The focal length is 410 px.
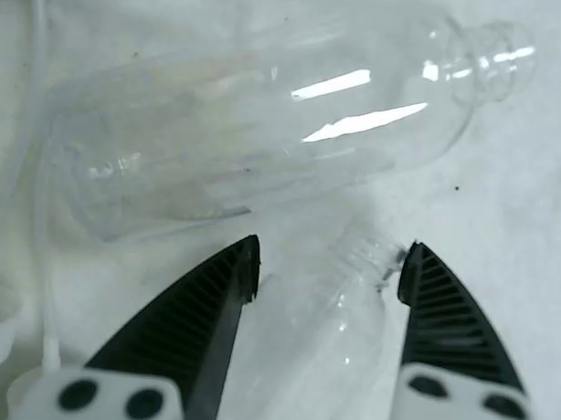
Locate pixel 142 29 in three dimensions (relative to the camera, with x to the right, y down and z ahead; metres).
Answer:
(-0.042, -0.055, 0.127)

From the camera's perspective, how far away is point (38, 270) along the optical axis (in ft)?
0.437

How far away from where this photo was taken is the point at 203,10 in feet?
0.418

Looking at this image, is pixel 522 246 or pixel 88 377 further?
pixel 522 246

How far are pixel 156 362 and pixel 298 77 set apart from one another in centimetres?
9.4

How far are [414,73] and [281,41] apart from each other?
44mm

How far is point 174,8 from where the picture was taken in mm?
126

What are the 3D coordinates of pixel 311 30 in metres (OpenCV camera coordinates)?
(0.010, -0.057, 0.132)

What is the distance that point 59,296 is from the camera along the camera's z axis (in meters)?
0.136

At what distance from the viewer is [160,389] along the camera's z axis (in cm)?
7.3

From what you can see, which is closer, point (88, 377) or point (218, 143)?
point (88, 377)

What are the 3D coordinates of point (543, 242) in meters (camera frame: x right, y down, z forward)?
(0.094, 0.012, 0.147)

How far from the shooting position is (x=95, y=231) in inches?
5.30

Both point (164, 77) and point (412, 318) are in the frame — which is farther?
point (164, 77)

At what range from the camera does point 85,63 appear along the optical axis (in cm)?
12.7

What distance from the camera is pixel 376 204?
0.141 m

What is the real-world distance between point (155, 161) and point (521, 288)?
136 mm

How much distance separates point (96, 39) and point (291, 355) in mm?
121

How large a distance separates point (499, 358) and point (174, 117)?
4.33 inches

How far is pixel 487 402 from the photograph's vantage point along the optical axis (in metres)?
0.069

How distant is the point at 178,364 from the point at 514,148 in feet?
0.417
